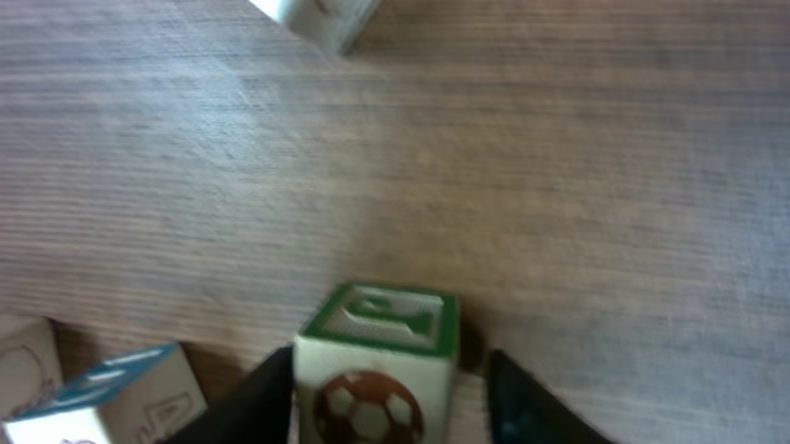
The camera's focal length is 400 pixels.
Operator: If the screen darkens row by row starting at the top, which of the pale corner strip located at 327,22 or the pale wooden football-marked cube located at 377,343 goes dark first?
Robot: the pale corner strip
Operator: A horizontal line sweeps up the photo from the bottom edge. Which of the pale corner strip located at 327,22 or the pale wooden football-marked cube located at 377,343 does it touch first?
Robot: the pale wooden football-marked cube
